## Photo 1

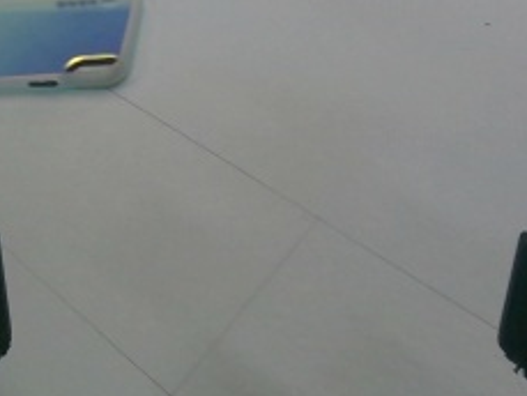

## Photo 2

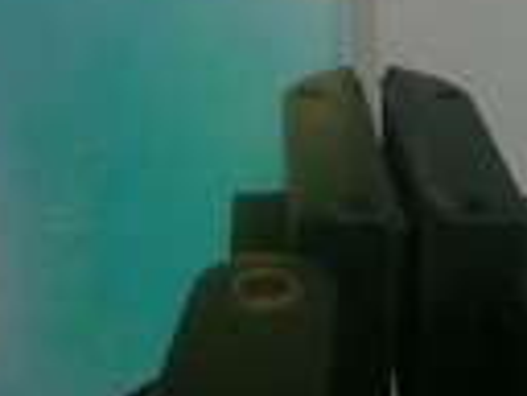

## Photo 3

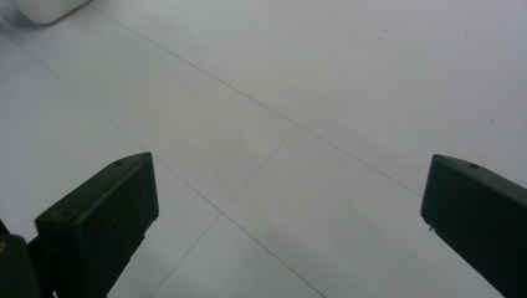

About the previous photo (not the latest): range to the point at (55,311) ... 97 mm
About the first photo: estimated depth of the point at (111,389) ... 178 mm
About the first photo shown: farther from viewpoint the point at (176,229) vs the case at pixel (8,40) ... The case at pixel (8,40)
